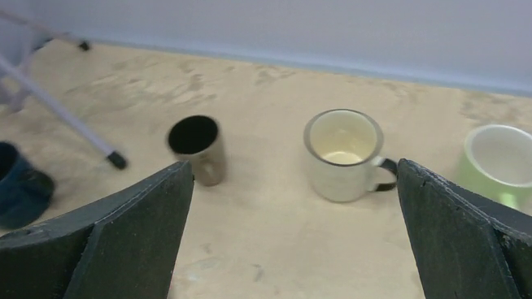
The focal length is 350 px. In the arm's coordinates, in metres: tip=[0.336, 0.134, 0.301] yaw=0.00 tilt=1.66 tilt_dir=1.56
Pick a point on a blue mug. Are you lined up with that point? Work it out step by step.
Blue mug: pixel (1, 189)
Going straight down, the gripper lands: below the image
Offset right in the image ≈ -0.363 m
Offset up in the image ≈ 0.169 m
Image right, in the arm's axes = (cos(yaw), sin(yaw)) = (cos(0.00), sin(0.00)) = (1.000, 0.000)
Image up, in the arm's axes = (-sin(yaw), cos(yaw)) = (0.000, 1.000)
Move = offset right × image right + offset up × image up = -0.363 × (1.000, 0.000) + 0.169 × (0.000, 1.000) = (-0.363, 0.169) m
New position = tip + move = (0.336, 0.134) + (-0.363, 0.169) = (-0.027, 0.303) m
Length of the move = √((-0.363)² + 0.169²) = 0.400 m
Lined up (within 0.02 m)? 0.400 ≥ 0.02, so no
